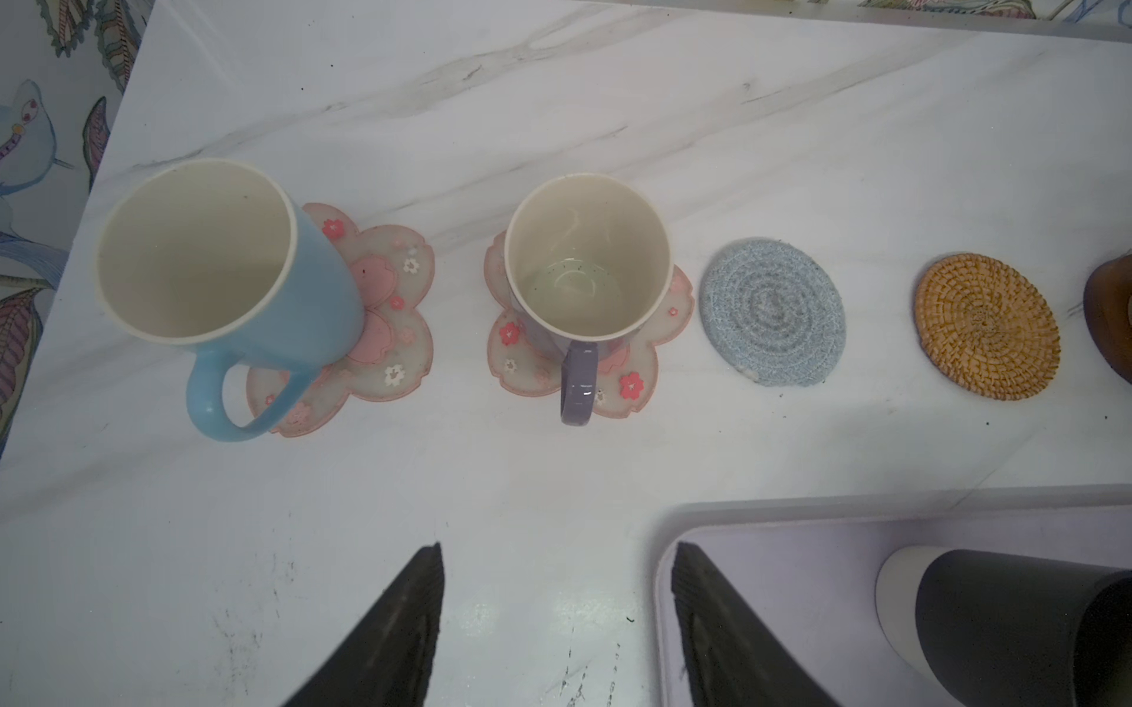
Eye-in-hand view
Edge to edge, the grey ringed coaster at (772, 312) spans 10.9 centimetres.
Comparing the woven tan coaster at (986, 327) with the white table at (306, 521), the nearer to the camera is the white table.
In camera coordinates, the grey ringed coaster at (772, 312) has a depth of 29.0 centimetres.
